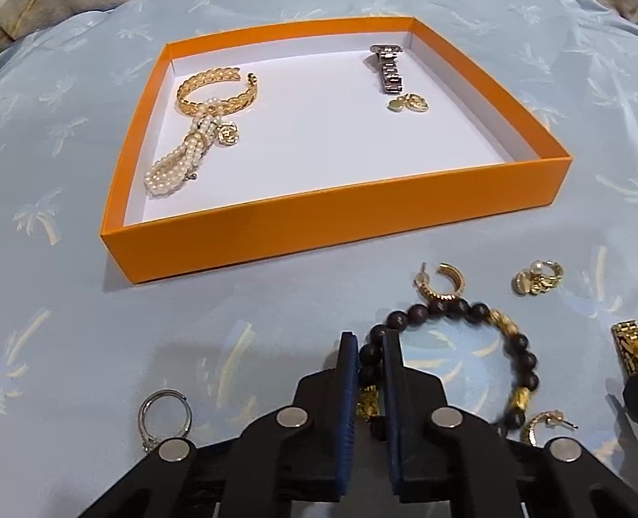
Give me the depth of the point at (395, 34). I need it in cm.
About 28.0 centimetres
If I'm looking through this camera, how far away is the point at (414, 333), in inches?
About 5.3 inches
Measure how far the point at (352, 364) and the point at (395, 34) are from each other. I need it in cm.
About 28.4 centimetres
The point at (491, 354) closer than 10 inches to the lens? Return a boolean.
True
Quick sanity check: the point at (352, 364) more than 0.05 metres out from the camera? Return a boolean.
True
